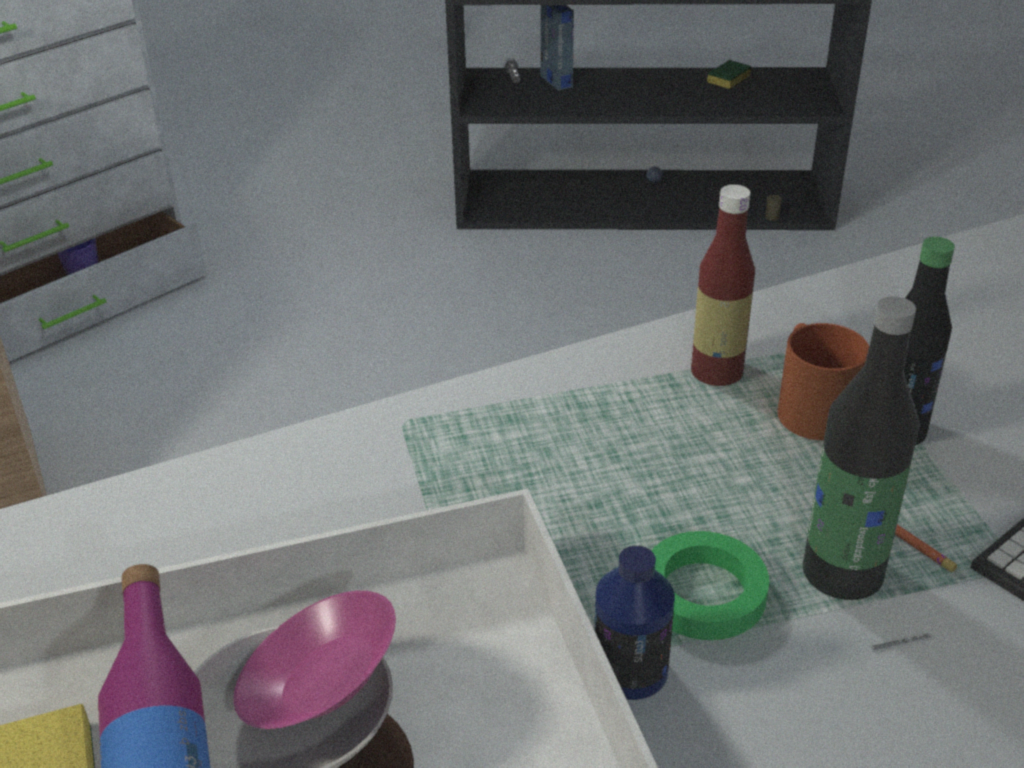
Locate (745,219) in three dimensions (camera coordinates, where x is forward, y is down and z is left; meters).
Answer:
(1.324, -0.172, -0.244)

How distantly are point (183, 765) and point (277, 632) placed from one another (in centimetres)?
19.9

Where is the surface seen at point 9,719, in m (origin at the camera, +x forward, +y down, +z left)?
(1.077, 0.285, 0.426)

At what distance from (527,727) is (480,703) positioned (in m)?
0.05

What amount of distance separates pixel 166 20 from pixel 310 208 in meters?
1.36

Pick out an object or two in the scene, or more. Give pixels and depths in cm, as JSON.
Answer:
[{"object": "plate", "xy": [315, 660], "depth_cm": 105.7}, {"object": "bottle", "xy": [636, 622], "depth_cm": 102.8}]

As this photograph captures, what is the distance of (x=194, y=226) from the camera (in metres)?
2.75

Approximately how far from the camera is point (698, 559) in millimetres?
1210

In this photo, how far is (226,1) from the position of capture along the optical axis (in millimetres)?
4176

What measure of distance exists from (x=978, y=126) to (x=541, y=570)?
2.65 m

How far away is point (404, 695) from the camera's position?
109.0 cm

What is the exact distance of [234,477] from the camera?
1.32 meters

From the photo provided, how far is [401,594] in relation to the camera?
118.4 cm

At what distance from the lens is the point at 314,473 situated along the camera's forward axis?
1.33 meters

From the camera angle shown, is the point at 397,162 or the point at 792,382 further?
the point at 397,162

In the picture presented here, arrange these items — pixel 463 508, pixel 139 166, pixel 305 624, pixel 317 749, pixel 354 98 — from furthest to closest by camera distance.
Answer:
pixel 354 98 → pixel 139 166 → pixel 463 508 → pixel 305 624 → pixel 317 749

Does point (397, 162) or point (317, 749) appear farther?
point (397, 162)

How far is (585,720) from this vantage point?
1.07 meters
